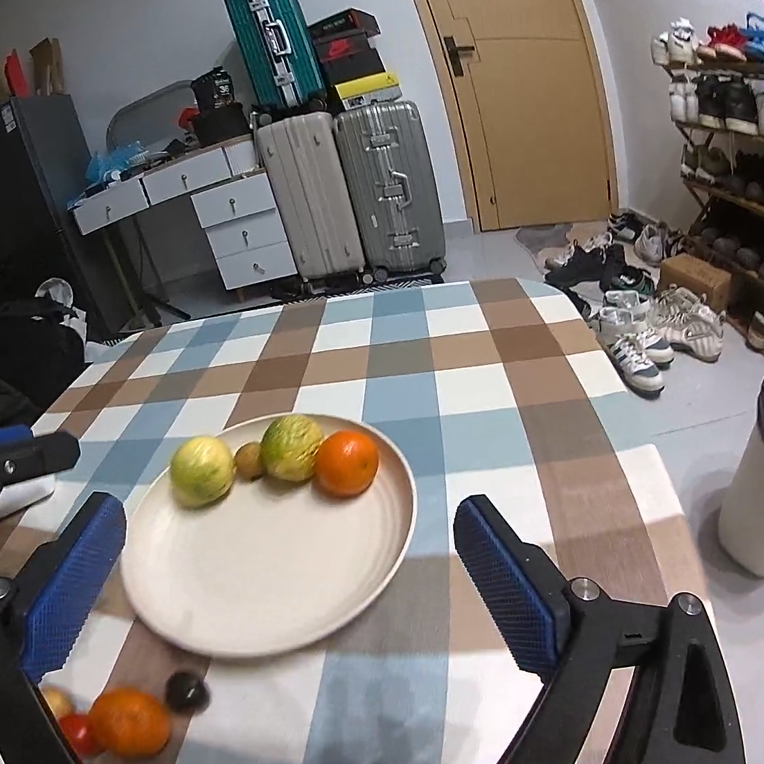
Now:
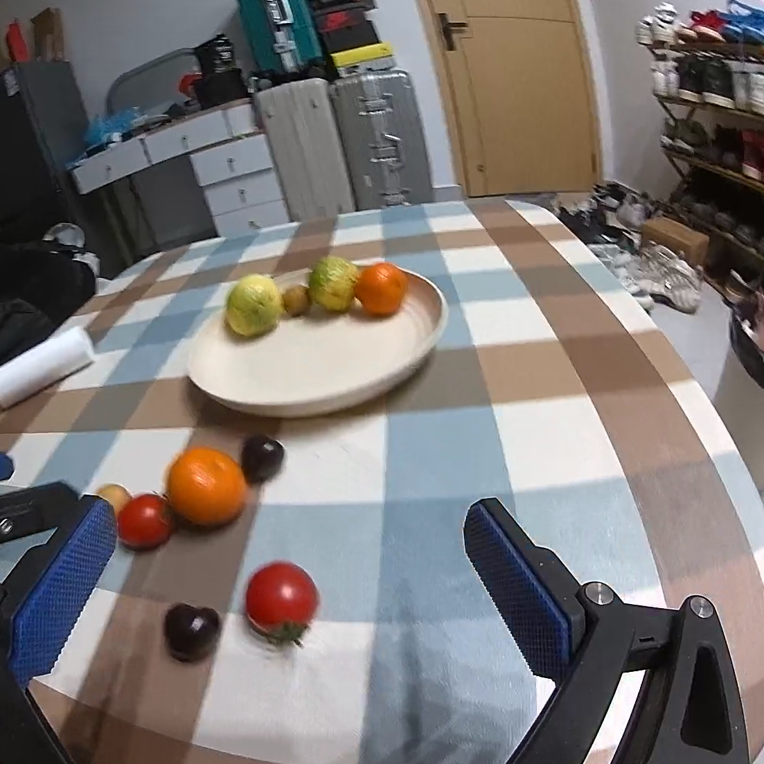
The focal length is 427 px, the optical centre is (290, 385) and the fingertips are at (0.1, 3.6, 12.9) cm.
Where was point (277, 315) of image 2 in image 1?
[229, 481]
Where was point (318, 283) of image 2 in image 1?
[270, 454]
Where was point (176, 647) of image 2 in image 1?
out of view
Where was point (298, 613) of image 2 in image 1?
out of view
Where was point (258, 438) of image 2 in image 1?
[185, 675]
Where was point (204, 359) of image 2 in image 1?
[145, 541]
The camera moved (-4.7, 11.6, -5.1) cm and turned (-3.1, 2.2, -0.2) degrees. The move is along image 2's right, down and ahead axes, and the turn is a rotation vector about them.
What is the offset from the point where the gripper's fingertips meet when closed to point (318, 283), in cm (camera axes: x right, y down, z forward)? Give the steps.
Match in image 1: (270, 454)
Lens distortion: small
Corrected for the turn = (270, 454) rotated by (3.1, -2.2, 0.2) degrees = (254, 431)
Disparity in y = 431 − 283 = 148 px
Pixels from centre = 431 − 385 = 46 px
Depth = (focal length × move down − pixels from centre × move ahead) ÷ disparity = (427 × 11.6 − 46 × (-5.1)) ÷ 148 = (4953.2 − (-234.6)) ÷ 148 = 5187.8 ÷ 148 = 35.1 cm
Right of the camera ≈ 2.3 cm
Down from the camera ≈ -8.6 cm
Offset = (right, down, depth) − fingertips = (2.3, -8.6, 35.1) − (0.1, 3.6, 12.9) = (2.2, -12.2, 22.2) cm
Between the fingers? no
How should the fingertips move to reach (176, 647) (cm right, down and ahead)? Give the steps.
Match in image 1: out of view, so can't triangulate
Depth by eye ≈ 15.0 cm
Right of the camera ≈ -4.8 cm
Down from the camera ≈ 11.0 cm
Offset = (right, down, depth) − fingertips = (-4.8, 11.0, 15.0) − (0.1, 3.6, 12.9) = (-4.9, 7.4, 2.1) cm
Between the fingers? no
